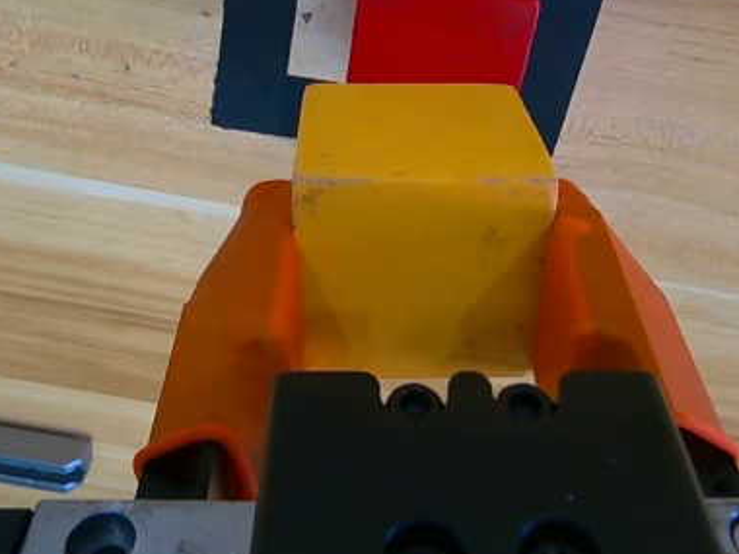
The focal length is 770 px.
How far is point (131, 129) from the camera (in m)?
0.231
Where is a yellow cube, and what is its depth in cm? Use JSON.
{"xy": [424, 216], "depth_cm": 12.4}
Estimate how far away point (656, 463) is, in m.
0.073
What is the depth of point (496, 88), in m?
0.148
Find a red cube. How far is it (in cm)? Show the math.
Pixel: (440, 30)
Endpoints: (354, 8), (532, 38)
Size in pixels = sqrt((532 - 354)^2 + (38 - 8)^2) = 181 px
Physical size: about 4.0 cm
Distance from the camera = focal length * physical size / size in pixels = 770 * 4.0 / 181 = 17.0 cm
